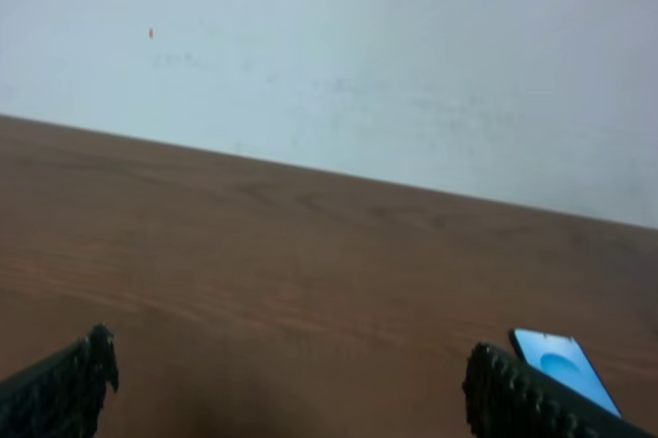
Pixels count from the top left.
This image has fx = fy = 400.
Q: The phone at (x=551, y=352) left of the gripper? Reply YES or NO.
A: NO
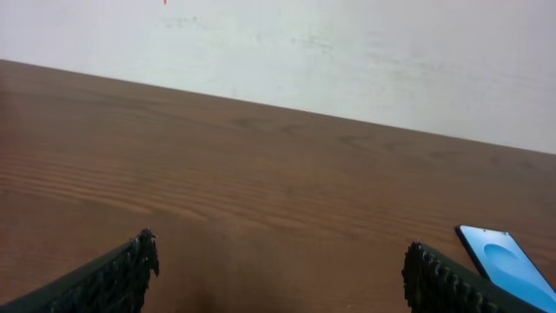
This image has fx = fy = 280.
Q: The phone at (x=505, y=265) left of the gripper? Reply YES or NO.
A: NO
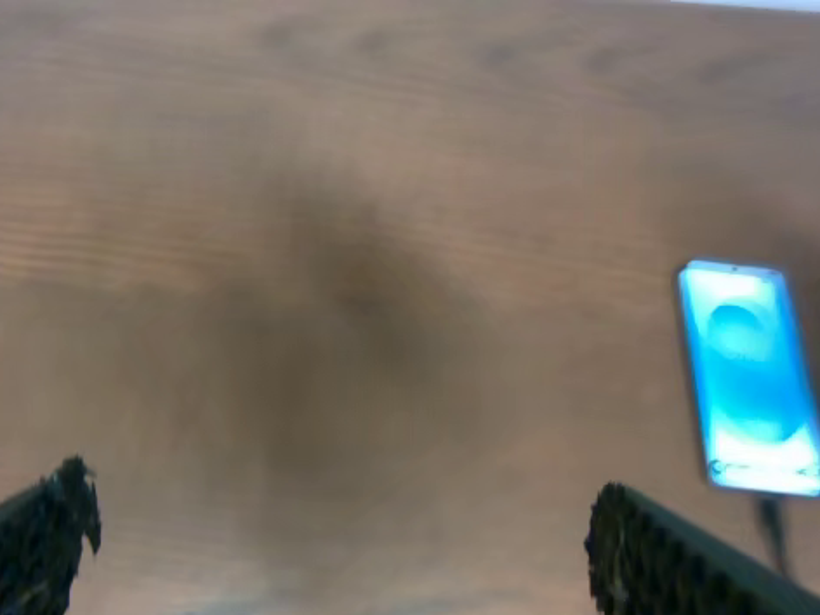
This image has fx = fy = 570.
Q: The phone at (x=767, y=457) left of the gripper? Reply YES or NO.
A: NO
